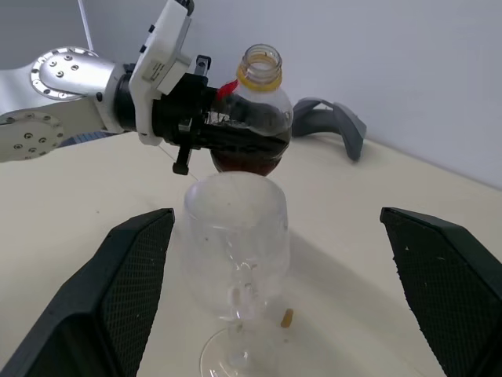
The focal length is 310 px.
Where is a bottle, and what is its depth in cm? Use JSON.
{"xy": [256, 105], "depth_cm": 23.2}
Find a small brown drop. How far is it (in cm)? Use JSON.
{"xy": [288, 316], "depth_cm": 34.9}
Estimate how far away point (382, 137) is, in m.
0.70
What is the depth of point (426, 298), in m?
0.08
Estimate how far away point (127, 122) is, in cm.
26.7
